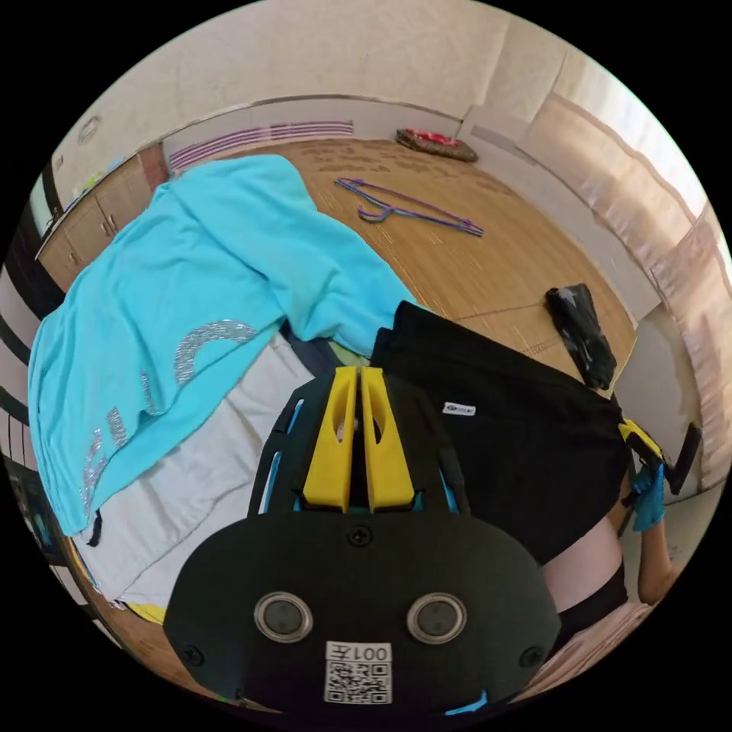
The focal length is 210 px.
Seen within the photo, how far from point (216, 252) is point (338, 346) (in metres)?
0.19

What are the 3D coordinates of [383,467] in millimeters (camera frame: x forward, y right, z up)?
(70, 6, -33)

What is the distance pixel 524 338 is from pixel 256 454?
0.47 metres

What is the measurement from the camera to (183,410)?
155 millimetres

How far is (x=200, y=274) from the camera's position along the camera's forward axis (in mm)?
174

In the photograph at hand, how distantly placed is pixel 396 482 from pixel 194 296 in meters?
0.25

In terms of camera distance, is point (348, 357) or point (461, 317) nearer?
point (348, 357)

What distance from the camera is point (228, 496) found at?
14.7 cm

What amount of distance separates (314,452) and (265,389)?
141 mm

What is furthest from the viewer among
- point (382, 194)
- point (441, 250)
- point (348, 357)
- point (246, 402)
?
point (382, 194)

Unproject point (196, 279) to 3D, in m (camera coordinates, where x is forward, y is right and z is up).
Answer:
(0.172, -0.183, 0.098)

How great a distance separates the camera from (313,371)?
0.787 ft

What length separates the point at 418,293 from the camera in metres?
0.35

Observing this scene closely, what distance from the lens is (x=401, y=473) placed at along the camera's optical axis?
0.07 meters

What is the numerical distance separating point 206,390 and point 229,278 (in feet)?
0.39

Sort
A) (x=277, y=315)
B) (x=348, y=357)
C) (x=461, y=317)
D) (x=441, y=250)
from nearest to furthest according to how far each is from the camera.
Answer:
(x=277, y=315), (x=348, y=357), (x=461, y=317), (x=441, y=250)

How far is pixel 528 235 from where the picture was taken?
2.049ft

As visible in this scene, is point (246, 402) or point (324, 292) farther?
point (324, 292)

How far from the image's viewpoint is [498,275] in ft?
1.42

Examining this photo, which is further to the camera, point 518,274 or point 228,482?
point 518,274

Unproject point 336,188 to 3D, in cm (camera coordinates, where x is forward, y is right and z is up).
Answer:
(52.0, -9.8, 57.0)

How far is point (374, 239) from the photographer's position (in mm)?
407

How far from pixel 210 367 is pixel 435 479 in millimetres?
202
